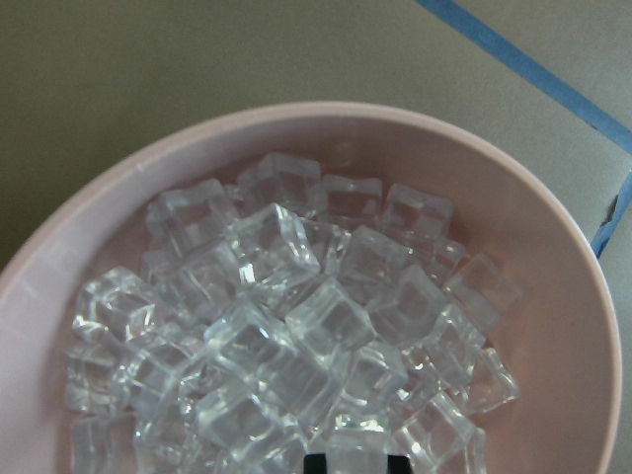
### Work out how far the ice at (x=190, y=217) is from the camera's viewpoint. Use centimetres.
15.8 centimetres

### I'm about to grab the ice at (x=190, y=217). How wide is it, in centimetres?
2.0 centimetres

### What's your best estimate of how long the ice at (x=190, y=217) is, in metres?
0.029 metres

